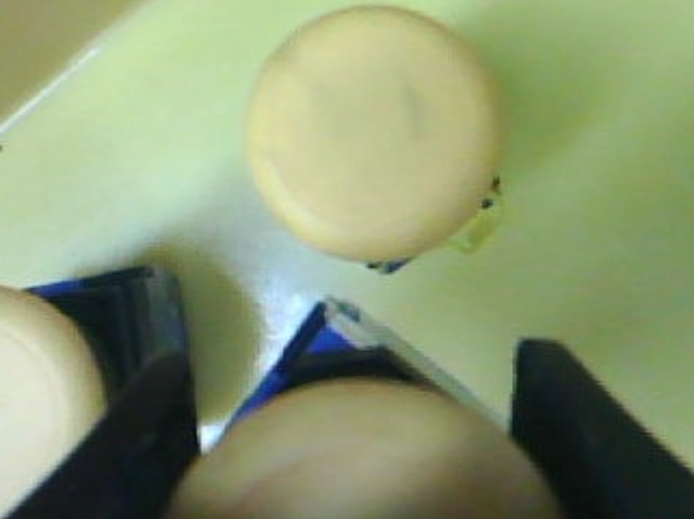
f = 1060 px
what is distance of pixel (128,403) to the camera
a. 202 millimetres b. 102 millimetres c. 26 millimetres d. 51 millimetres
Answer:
b
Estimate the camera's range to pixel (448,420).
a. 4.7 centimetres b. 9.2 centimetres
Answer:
b
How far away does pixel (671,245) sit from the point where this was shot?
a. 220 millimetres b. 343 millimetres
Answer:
a
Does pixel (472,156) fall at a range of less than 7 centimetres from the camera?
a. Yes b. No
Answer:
b
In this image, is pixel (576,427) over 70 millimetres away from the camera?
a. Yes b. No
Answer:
a
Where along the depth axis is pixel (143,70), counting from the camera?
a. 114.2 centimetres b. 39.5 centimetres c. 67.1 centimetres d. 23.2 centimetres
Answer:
d
